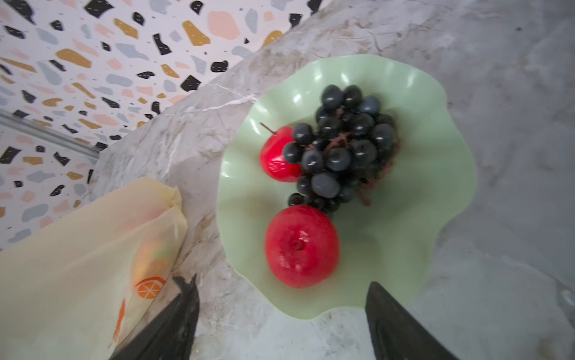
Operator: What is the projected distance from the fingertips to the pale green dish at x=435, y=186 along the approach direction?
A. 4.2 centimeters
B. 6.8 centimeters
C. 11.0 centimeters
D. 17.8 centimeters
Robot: B
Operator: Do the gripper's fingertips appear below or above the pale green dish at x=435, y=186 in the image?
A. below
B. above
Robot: A
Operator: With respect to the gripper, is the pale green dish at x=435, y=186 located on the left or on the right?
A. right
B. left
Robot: A
